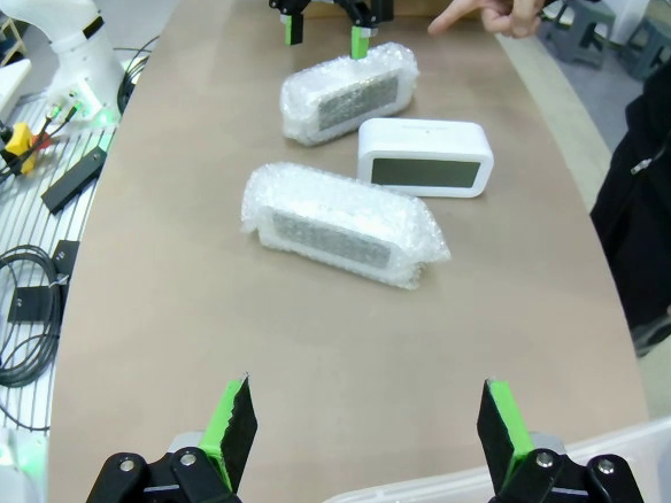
Query: Estimate the distance between the camera and the spot at x=579, y=412.
[1] 8.2 inches
[2] 12.5 inches
[3] 5.4 inches
Result: [2]
Query: Estimate the distance between the camera and the spot at x=514, y=339.
[1] 14.1 inches
[2] 2.4 inches
[3] 4.3 inches
[4] 7.8 inches
Result: [1]
Query: Estimate the distance between the camera and the spot at x=534, y=84.
[1] 45.1 inches
[2] 76.0 inches
Result: [2]
